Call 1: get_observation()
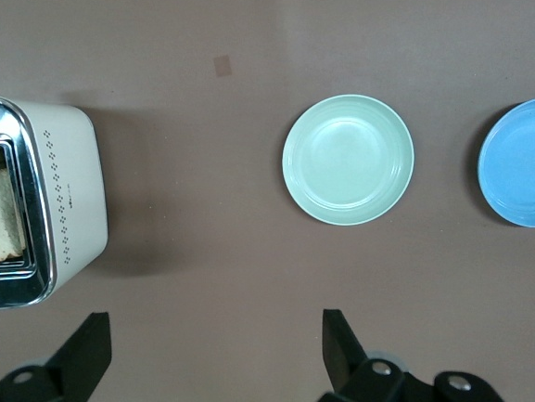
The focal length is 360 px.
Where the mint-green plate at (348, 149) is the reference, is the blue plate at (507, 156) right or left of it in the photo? Right
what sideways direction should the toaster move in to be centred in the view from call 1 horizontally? Right
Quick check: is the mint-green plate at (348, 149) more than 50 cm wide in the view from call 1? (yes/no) No
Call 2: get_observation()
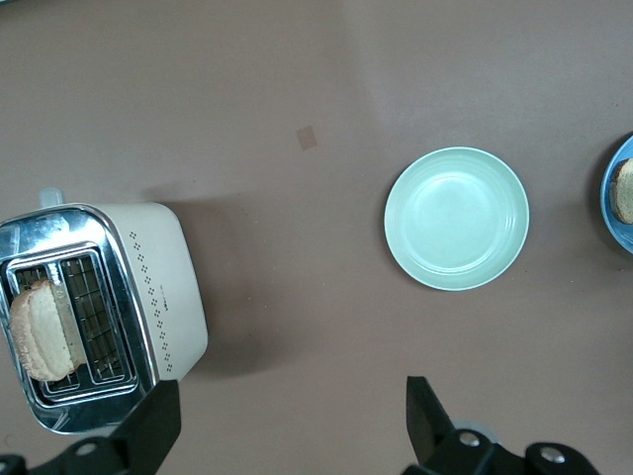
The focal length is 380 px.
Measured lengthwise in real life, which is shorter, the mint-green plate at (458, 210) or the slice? The slice
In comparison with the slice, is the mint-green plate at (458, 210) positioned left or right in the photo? Right
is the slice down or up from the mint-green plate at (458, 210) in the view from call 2 Down
